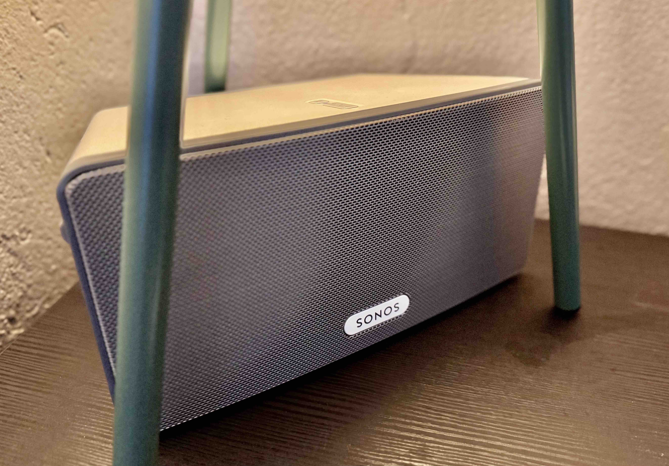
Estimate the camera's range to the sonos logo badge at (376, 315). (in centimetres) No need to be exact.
about 38cm

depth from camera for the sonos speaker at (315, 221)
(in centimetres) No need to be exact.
about 34cm

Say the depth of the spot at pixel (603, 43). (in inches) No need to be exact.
about 20in

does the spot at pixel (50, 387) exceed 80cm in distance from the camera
nope

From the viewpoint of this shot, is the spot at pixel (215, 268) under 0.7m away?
yep

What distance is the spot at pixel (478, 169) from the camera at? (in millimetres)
about 400mm

